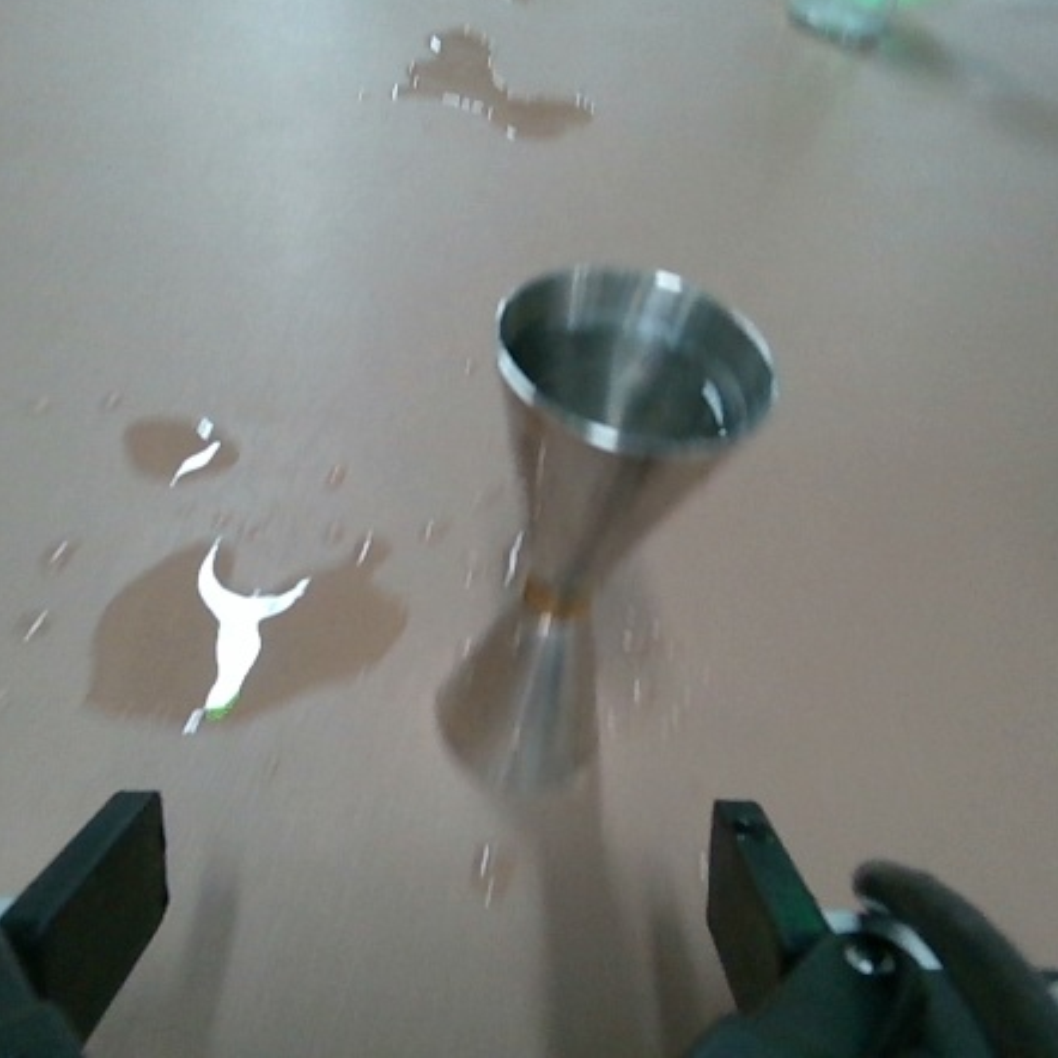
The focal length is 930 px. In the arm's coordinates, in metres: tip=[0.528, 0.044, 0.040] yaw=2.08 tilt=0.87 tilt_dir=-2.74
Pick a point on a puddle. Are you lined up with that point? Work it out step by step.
Puddle: pixel (192, 652)
Spot straight below the gripper: (422, 936)
Error right in the picture ≈ -0.061 m
Error up in the picture ≈ 0.066 m
Picture right, in the arm's axes = (cos(yaw), sin(yaw)) = (cos(2.08), sin(2.08)) = (-0.487, 0.873)
Picture up, in the arm's axes = (-sin(yaw), cos(yaw)) = (-0.873, -0.487)
Move = error right * picture right + error up * picture up = -0.061 * (-0.487, 0.873) + 0.066 * (-0.873, -0.487) = (-0.028, -0.085) m
Goal = tip + move = (0.528, 0.044) + (-0.028, -0.085) = (0.500, -0.041) m
Length of the move = sqrt((-0.028)^2 + (-0.085)^2) = 0.089 m
Lined up (within 0.02 m)? 0.089 >= 0.02, so no
